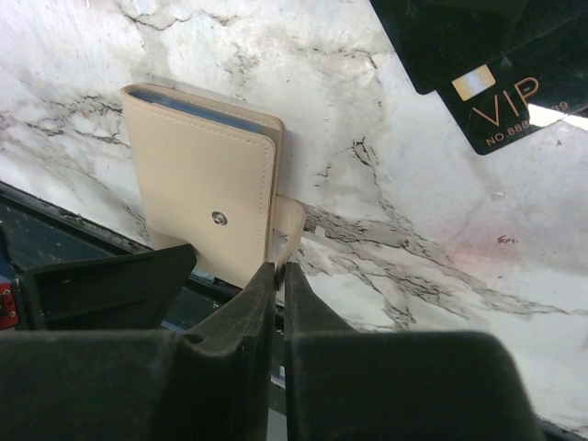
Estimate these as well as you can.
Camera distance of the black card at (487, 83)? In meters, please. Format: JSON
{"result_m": 0.116}
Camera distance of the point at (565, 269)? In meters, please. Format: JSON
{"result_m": 0.146}
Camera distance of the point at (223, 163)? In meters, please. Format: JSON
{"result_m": 0.156}
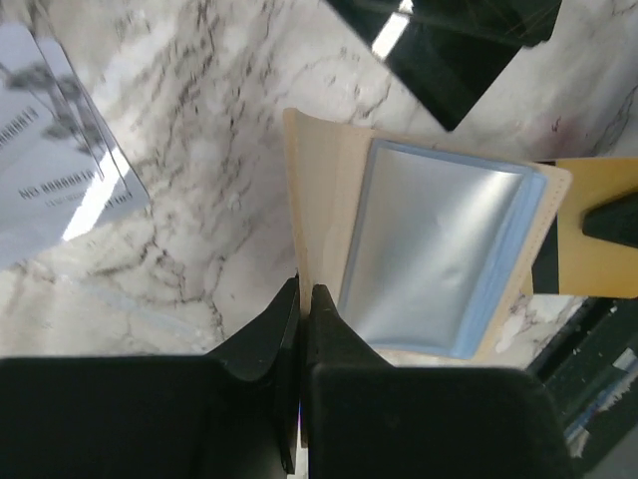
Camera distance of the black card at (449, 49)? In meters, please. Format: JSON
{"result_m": 0.157}
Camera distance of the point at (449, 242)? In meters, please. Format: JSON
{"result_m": 0.168}
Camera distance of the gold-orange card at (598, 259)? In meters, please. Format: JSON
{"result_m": 0.187}
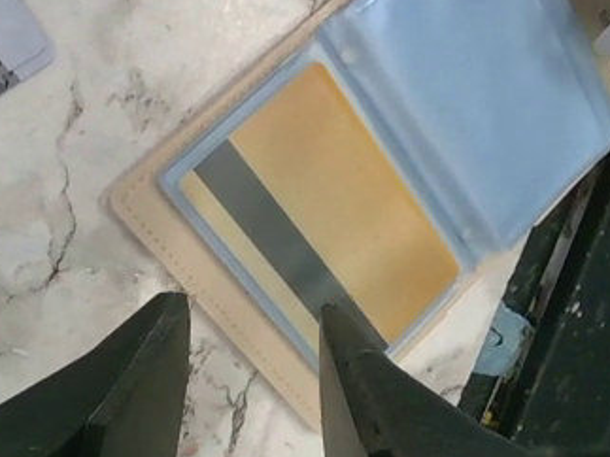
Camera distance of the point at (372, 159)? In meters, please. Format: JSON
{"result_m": 0.220}
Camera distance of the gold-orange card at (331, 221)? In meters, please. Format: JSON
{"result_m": 0.218}
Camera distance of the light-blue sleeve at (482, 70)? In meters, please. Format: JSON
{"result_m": 0.229}
